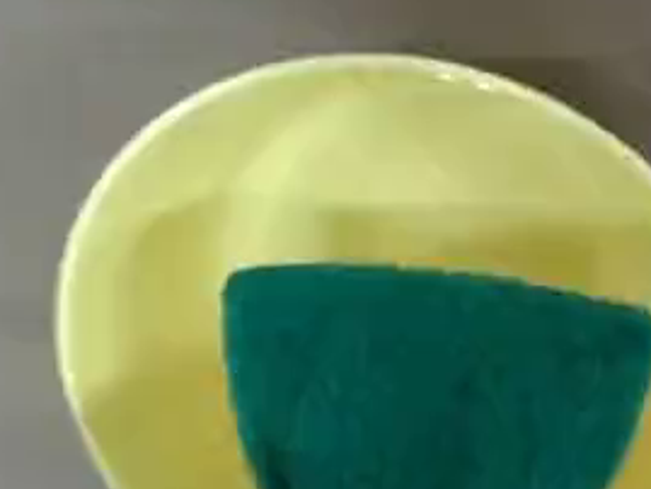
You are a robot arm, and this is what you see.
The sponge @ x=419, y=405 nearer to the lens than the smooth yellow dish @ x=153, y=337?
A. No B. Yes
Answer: B. Yes
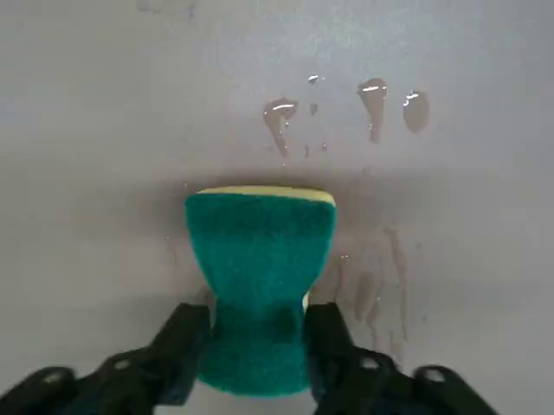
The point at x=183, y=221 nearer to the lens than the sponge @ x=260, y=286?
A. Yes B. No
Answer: B. No
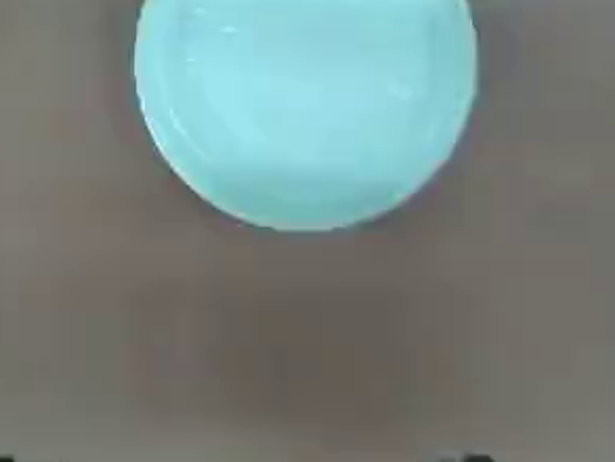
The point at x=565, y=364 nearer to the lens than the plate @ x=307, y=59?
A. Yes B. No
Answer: B. No
